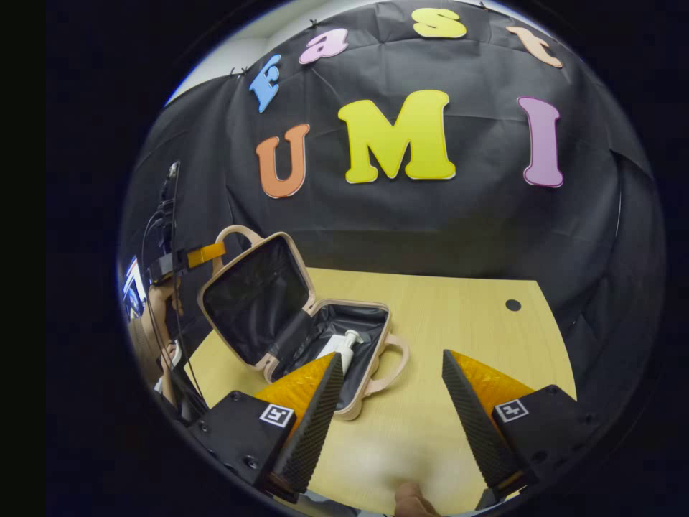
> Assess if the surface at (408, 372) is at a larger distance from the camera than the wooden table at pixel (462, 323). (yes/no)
No.
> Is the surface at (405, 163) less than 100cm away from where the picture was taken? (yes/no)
Yes.
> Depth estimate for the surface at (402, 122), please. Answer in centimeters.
Approx. 58.7cm.
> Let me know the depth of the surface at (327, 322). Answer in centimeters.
Approx. 62.8cm.
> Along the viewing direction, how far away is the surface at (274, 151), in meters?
Approx. 0.812m.
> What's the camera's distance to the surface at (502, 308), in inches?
Approx. 21.7in.
